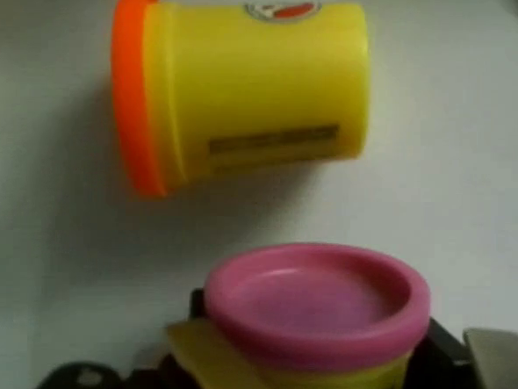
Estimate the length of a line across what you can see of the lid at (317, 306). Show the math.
Actual size ≈ 4.6 cm
Opposite edges: (206, 303), (430, 311)
Size in the image = √((430 − 206)² + (311 − 303)²) = 224 px
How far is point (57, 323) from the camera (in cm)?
21.7
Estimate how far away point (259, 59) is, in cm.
14.1
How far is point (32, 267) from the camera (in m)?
0.214
